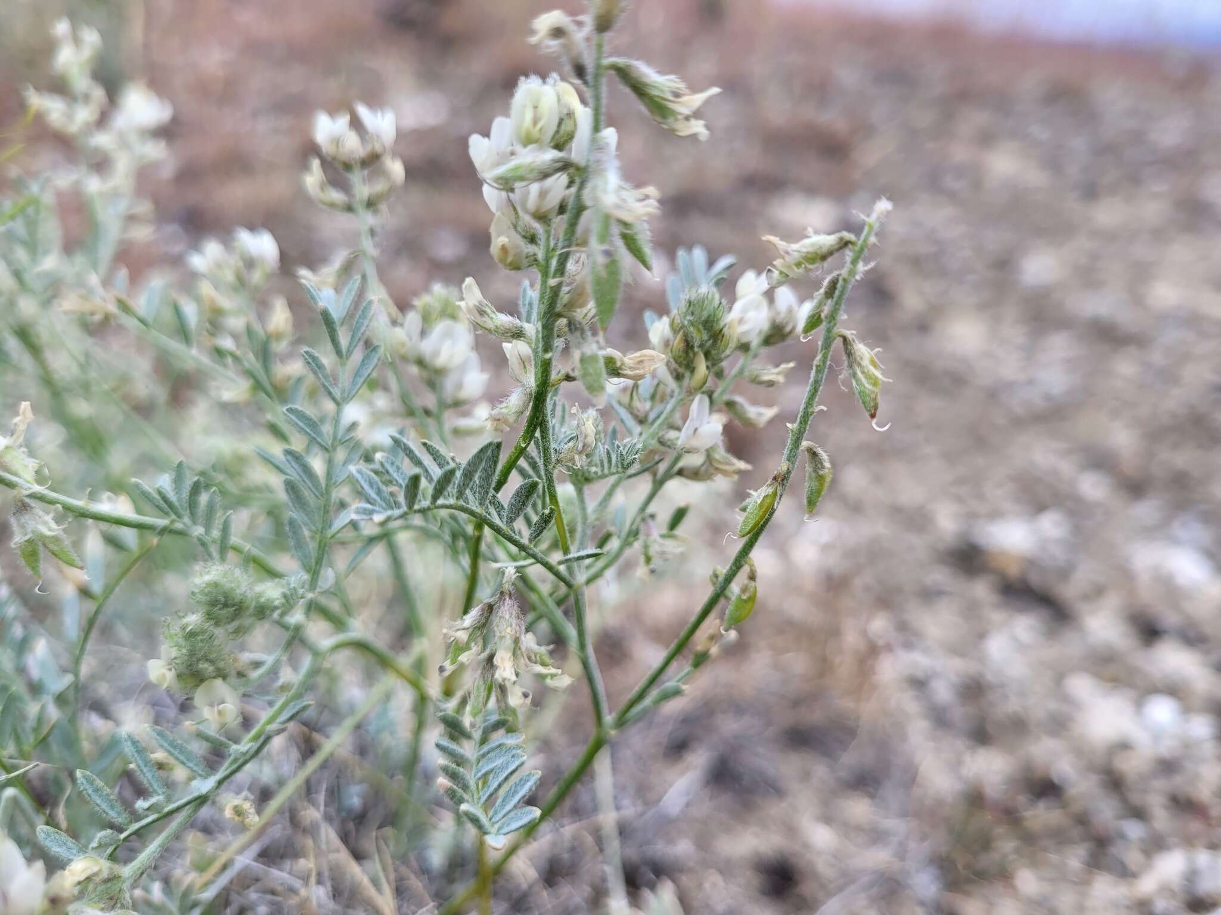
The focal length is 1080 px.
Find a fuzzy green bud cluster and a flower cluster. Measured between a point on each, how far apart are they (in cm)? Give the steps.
Fuzzy green bud cluster: at (215, 625), depth ≈ 12.5 cm
Flower cluster: at (499, 651), depth ≈ 12.3 cm
Difference across the image ≈ 3.3 cm
Depth difference = 12.5 - 12.3 = 0.2 cm
Straight-line distance = √(difference across the image² + depth difference²) = √(3.3² + 0.2²) = 3.3 cm
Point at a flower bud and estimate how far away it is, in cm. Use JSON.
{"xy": [663, 96], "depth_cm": 10.9}
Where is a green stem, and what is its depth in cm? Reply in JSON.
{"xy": [784, 473], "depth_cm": 12.2}
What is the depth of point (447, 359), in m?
0.15
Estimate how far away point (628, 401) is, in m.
0.14
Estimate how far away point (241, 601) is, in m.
0.12
